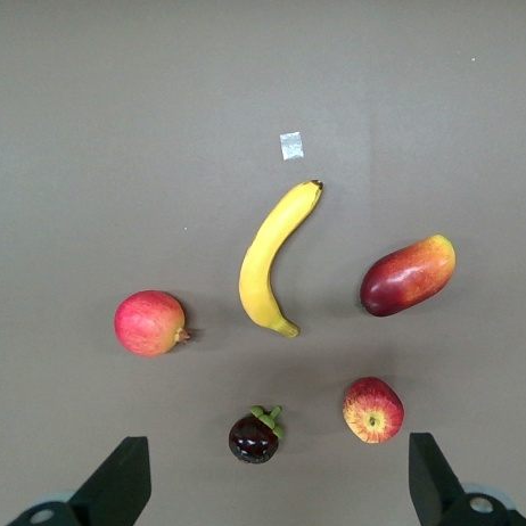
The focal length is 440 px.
To reach the round red-pink fruit seen at <150, 318>, the red apple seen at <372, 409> would have to move horizontally in the image, toward the left.
To line up with the yellow banana, the gripper should sidestep left.
In image terms, the vertical direction the yellow banana must move to reach the red apple is down.
The way the round red-pink fruit seen at <150, 318> must go, vertically in the frame, to land at the red apple is down.
